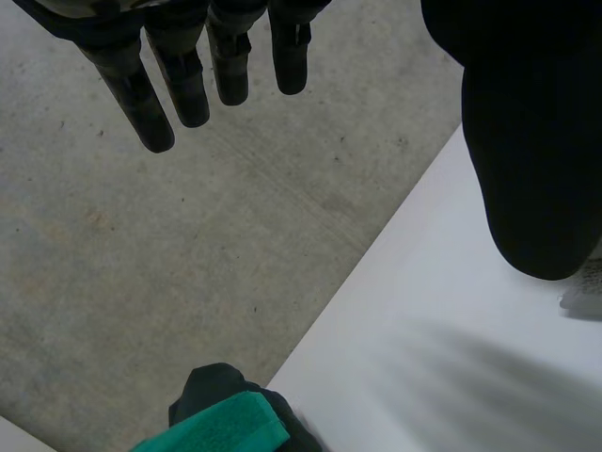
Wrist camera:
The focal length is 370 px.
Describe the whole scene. A camera looks down past dark robotic fingers at a speckled concrete floor and a white surface with a straight diagonal edge. Something green shows at the bottom, next to a dark rounded shape. A small piece of pale material with printing on it is partly visible at the right edge.
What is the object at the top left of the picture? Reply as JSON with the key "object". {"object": "dark robotic hand with fingers"}
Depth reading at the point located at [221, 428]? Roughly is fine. Approx. 12 inches.
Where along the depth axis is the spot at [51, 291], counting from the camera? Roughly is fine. Approx. 23 inches.
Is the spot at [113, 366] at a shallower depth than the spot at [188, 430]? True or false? False.
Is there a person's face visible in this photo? No, there isn't.
